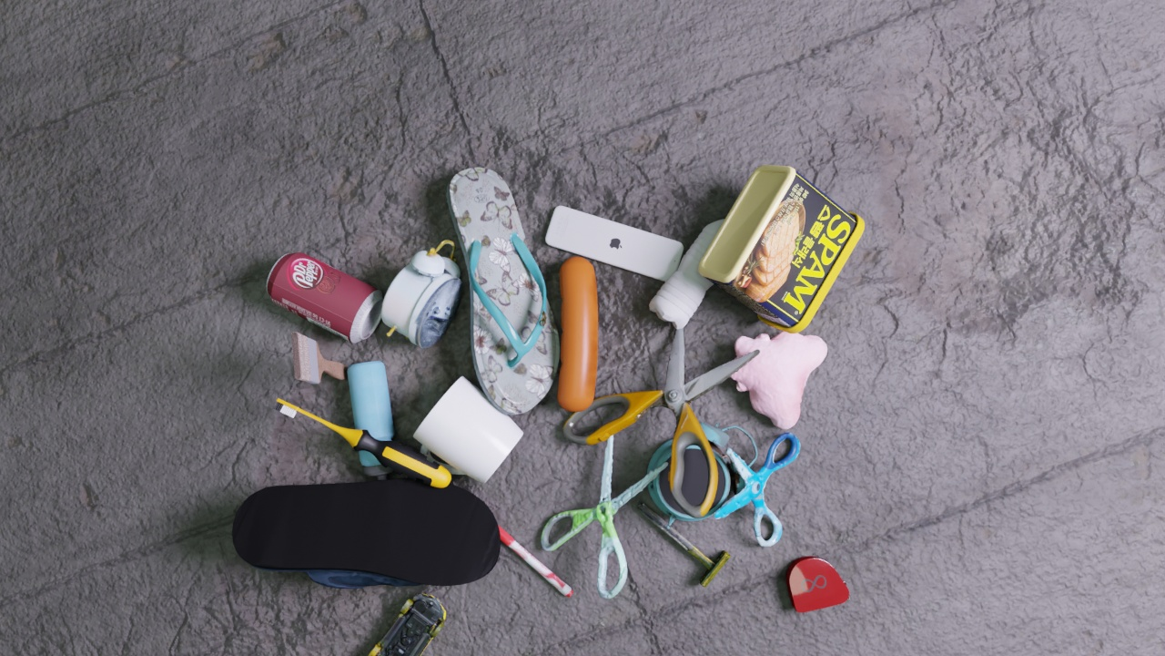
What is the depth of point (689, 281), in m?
0.851
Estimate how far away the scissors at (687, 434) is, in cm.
84.0
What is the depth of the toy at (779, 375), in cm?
85.9
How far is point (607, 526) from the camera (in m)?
0.842
